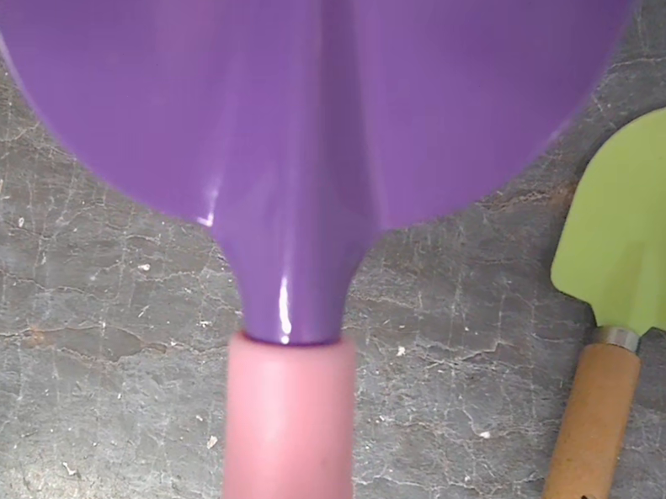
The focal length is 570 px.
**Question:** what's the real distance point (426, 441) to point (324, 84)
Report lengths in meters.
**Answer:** Estimated: 0.224 meters.

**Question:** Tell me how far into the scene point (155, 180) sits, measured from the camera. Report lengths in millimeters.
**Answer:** Close to 82 millimeters.

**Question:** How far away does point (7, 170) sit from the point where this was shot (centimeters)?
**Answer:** About 28.9 centimeters from the camera.

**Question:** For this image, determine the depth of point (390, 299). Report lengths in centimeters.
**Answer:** 28.0 centimeters.

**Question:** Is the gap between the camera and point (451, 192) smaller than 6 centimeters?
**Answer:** nope

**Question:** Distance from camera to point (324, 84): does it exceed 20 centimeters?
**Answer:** nope

